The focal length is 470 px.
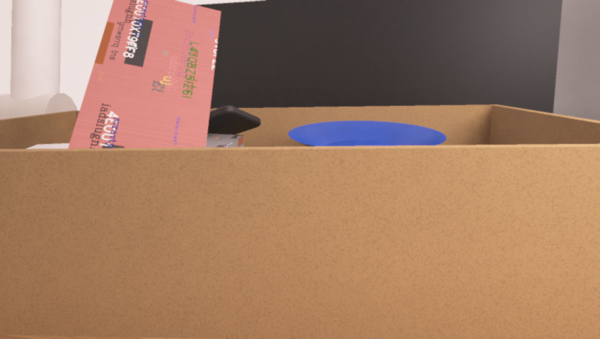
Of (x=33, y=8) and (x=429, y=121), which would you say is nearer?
(x=429, y=121)

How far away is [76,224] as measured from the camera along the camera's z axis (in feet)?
0.950

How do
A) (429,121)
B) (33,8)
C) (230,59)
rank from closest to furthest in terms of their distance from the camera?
(429,121) < (33,8) < (230,59)

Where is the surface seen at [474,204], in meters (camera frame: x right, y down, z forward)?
(0.100, 0.020, 0.272)

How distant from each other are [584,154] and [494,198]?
54 millimetres

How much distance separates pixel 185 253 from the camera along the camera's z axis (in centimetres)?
28.9

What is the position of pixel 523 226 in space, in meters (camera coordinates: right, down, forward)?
(0.129, 0.033, 0.273)

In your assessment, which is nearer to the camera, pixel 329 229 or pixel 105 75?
pixel 329 229

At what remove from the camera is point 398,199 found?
0.900 feet

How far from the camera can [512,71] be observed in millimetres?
956

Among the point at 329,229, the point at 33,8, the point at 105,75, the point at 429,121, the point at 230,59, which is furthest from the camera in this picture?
the point at 230,59

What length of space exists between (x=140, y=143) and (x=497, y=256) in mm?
242

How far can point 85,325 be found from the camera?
0.991 feet

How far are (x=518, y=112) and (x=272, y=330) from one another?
1.327ft

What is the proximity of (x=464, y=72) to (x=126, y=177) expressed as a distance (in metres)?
0.853

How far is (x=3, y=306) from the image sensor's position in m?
0.303

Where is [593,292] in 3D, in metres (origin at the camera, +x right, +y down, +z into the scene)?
(0.171, 0.072, 0.278)

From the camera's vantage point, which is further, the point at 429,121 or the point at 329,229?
the point at 429,121

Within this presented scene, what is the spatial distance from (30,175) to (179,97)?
120mm

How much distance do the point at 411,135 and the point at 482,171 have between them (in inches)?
10.89

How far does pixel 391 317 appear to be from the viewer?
28.8 cm

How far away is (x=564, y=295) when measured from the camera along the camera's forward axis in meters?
0.279

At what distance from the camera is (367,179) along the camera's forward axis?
0.273 m
